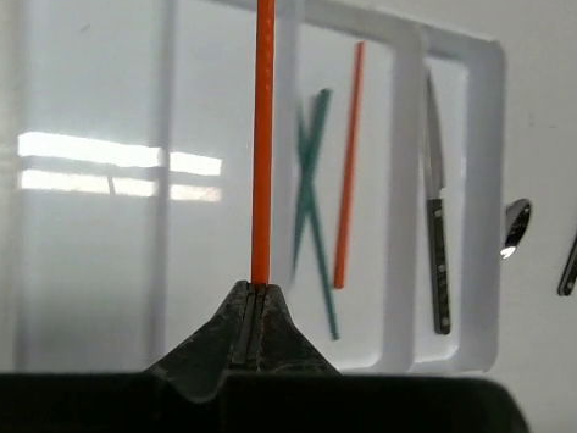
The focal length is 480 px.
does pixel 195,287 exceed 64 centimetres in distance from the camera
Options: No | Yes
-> No
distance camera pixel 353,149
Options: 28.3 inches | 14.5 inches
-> 14.5 inches
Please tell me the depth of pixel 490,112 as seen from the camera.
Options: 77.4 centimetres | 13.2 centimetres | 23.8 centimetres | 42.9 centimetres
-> 42.9 centimetres
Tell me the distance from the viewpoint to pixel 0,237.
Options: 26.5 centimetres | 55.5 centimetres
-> 26.5 centimetres
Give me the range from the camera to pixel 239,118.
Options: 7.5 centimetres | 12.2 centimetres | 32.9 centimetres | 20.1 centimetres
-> 32.9 centimetres
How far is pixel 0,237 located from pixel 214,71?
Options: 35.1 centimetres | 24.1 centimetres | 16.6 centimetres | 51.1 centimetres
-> 16.6 centimetres
